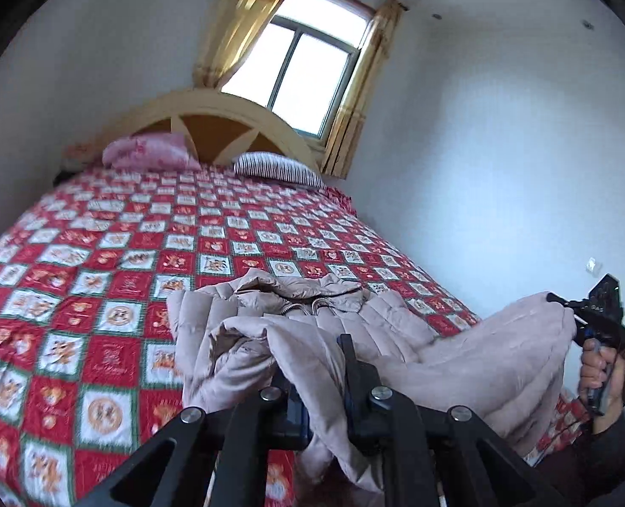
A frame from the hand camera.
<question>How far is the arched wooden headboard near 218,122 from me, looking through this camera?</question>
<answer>Approximately 5.0 ft.</answer>
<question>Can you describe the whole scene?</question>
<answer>This is a bedroom with pale walls, a window with gold-toned curtains, and a bed with a curved headboard and pillows. The bed is covered in a red, white and green checked fabric with printed pictures. In the foreground, black grippers are by a bunched-up pale puffy garment, and a hand at the right holds a black device.</answer>
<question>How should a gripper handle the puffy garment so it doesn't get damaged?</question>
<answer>Grip the fabric gently but firmly, and lift it slowly without yanking on the seams.</answer>
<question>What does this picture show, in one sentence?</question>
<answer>Black grippers are at work on a pale quilted garment over a bed with a patterned cover, with part of a person's hand visible at the right.</answer>
